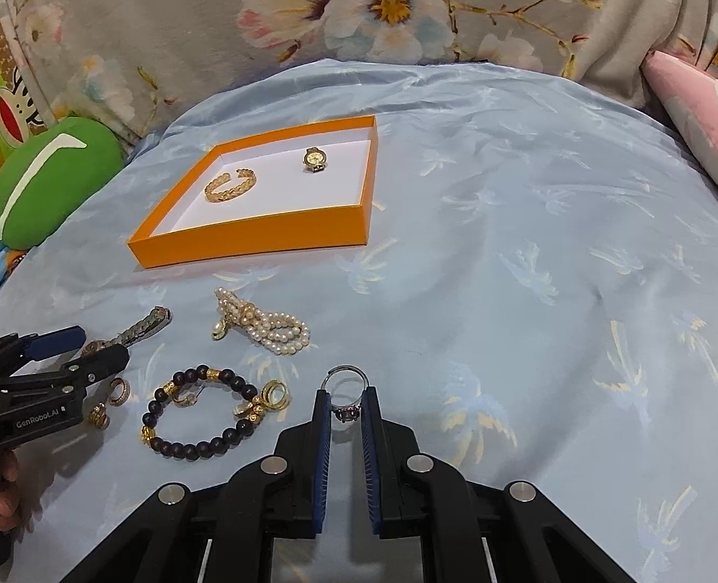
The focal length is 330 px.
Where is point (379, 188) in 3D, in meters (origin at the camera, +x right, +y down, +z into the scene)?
(0.018, -0.089, 0.278)

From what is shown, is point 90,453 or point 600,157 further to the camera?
point 600,157

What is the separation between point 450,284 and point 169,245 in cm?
21.2

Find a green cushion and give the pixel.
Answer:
[50,179]

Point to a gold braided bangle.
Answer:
(230, 184)

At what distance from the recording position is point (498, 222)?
0.714 feet

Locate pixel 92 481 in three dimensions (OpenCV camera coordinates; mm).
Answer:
(-153, 105, 120)

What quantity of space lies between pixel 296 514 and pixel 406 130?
40.5cm

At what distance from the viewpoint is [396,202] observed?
25.7cm

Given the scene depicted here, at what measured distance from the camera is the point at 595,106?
1.309ft

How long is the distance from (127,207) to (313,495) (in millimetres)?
491

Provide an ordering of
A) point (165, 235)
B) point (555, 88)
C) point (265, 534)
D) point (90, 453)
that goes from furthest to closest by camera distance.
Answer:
point (555, 88) > point (165, 235) > point (90, 453) > point (265, 534)

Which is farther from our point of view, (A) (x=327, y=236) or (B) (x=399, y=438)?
(A) (x=327, y=236)

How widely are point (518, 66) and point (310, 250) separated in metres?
0.568

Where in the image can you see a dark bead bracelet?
[206, 415]

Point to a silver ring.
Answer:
(345, 388)

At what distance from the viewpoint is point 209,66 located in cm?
47.7

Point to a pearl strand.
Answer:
(265, 323)

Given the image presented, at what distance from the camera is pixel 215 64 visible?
0.478 meters

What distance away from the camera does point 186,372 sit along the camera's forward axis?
6.21 inches

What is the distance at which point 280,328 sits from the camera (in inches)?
7.05

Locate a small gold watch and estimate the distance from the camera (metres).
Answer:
(314, 160), 0.319 metres

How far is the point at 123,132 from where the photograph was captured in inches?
21.79
